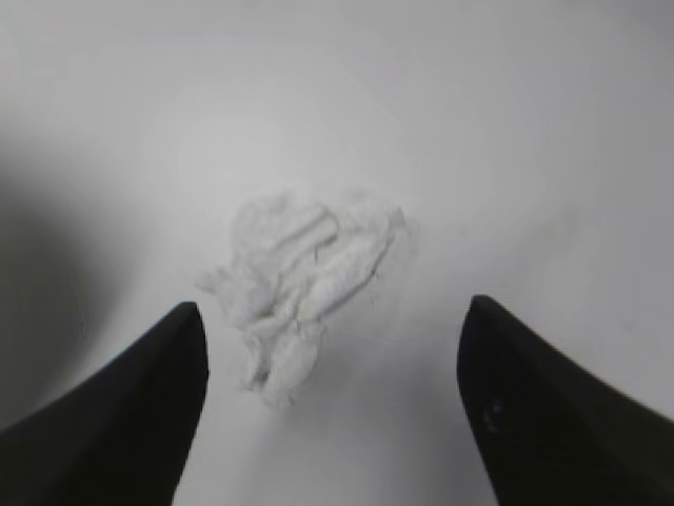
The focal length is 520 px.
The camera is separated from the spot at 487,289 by 26.4 cm.
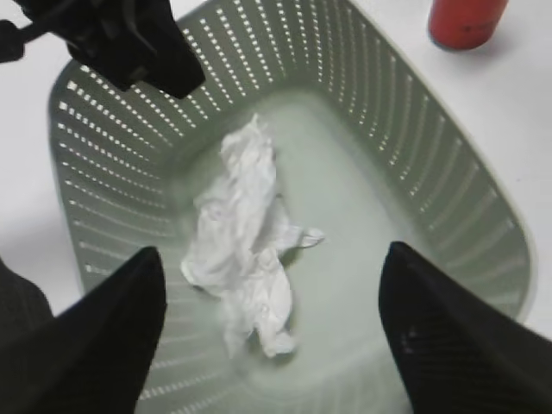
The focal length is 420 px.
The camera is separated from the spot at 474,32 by 34.5 cm.
